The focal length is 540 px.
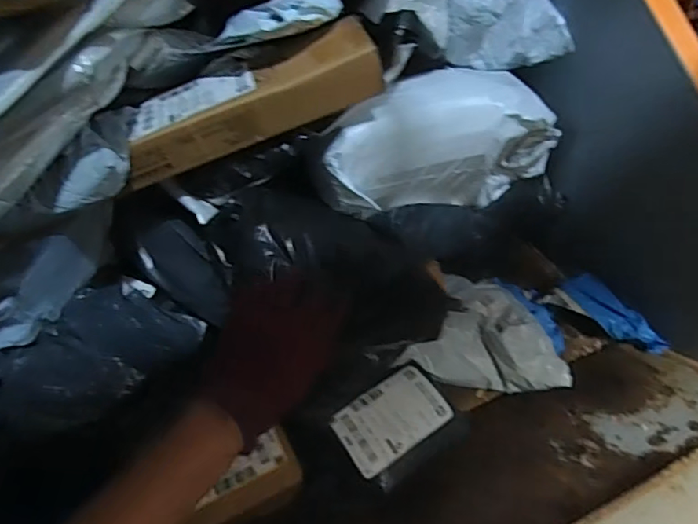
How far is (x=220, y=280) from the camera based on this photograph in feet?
1.790

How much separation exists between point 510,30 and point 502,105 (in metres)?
0.120

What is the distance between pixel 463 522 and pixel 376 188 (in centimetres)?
33.6

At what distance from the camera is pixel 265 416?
1.426 ft

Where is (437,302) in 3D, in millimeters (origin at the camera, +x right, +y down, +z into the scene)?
(89, 39, 551)

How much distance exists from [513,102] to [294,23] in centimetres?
27.5

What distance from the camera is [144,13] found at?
0.486 m

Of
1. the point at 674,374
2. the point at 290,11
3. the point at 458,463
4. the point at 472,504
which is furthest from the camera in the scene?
the point at 674,374

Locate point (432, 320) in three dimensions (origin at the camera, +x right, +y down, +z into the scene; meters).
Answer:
(0.083, 0.058, 0.552)

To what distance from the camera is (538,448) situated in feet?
1.978

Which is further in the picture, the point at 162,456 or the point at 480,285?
the point at 480,285

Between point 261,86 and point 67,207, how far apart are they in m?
0.200

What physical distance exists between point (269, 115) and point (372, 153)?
117 millimetres

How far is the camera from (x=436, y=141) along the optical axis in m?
0.575

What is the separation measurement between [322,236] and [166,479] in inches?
9.77

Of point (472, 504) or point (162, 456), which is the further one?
point (472, 504)

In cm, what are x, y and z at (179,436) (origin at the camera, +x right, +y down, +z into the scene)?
(-12.7, 12.9, 40.5)

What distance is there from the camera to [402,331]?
21.10 inches

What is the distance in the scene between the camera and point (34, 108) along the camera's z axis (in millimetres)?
387

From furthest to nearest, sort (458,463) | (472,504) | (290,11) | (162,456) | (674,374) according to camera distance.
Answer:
(674,374)
(458,463)
(472,504)
(290,11)
(162,456)

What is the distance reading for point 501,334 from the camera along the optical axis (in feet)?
2.107

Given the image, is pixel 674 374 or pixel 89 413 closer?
pixel 89 413

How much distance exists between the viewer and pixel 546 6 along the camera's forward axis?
646 millimetres
